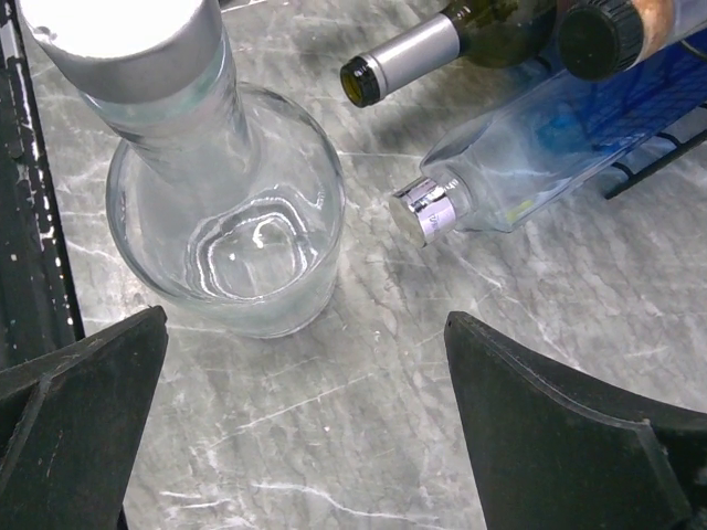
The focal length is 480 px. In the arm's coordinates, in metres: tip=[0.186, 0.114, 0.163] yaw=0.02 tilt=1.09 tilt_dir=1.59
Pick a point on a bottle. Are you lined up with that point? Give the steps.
Bottle: at (225, 198)
Spot straight below the gripper: (313, 346)
Offset right in the image ~ -0.025 m
Offset up in the image ~ 0.039 m
Image right, in the arm's axes = (cos(yaw), sin(yaw)) = (cos(0.02), sin(0.02)) = (1.000, 0.020)
Image up, in the arm's axes = (-sin(yaw), cos(yaw)) = (-0.020, 1.000)
Move = offset right * image right + offset up * image up = -0.025 * (1.000, 0.020) + 0.039 * (-0.020, 1.000) = (-0.026, 0.038) m
New position = tip + move = (0.186, 0.114) + (-0.026, 0.038) = (0.160, 0.152) m
Distance to move = sqrt((-0.026)**2 + 0.038**2) = 0.046 m
Lined up (within 0.02 m)? 0.046 >= 0.02, so no
